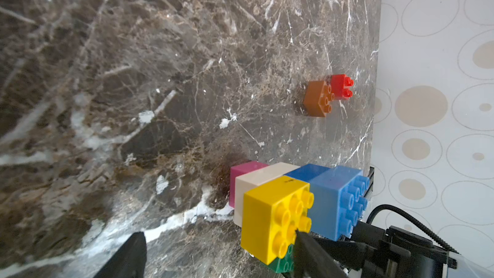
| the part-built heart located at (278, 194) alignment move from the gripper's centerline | Right by 3.4 cm; up by 0.1 cm |
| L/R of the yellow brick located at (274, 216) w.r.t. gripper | Right |
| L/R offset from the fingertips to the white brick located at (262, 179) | Right by 3.0 cm |
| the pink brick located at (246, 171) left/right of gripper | Right |
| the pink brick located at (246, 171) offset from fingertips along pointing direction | 6.4 cm |
